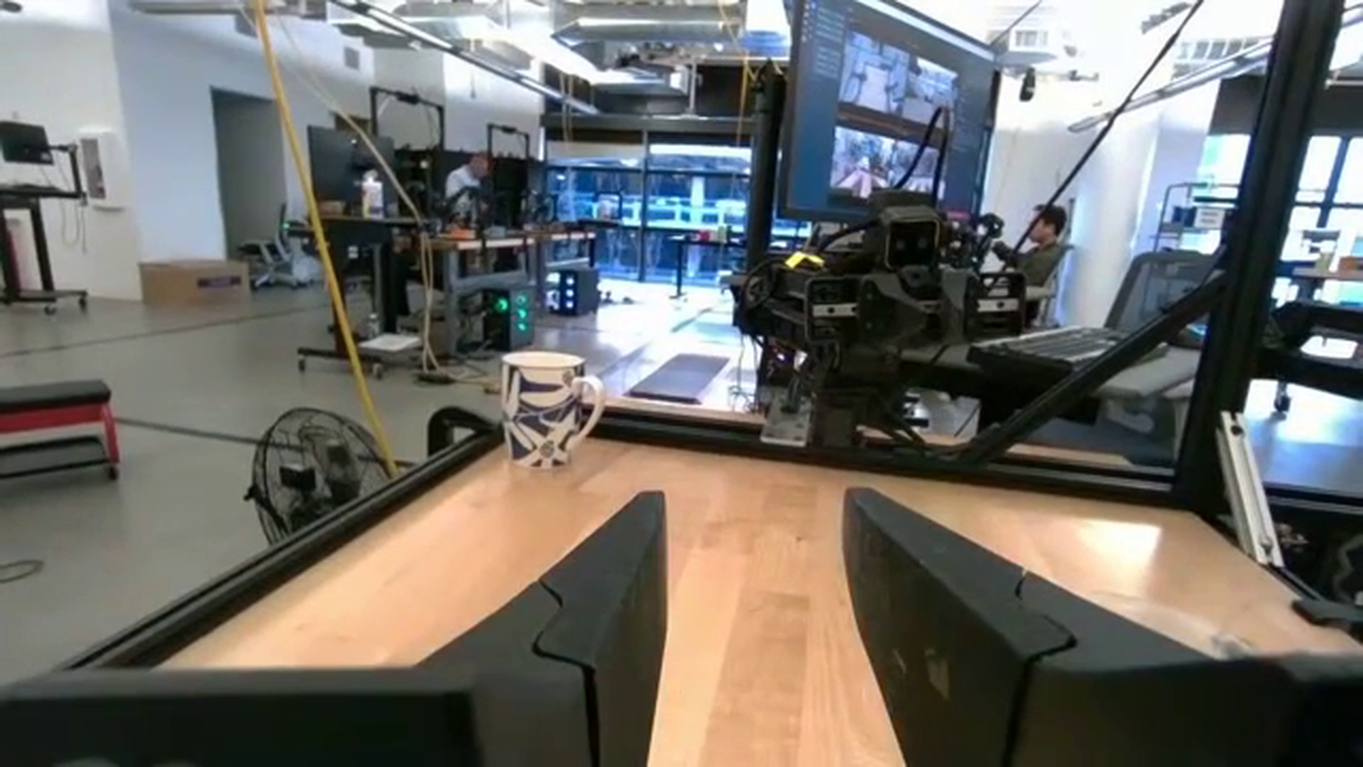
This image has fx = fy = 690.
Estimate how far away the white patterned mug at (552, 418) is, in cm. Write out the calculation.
Physical size ≈ 11.2 cm
Endpoints: (552, 352), (552, 465)
Apparent size = 465 - 352 = 113 px
Distance from the camera = focal length × physical size / apparent size = 690 × 11.2 / 113 = 68.4 cm
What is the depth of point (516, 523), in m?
0.562
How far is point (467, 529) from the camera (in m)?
0.544
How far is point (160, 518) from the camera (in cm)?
236.7
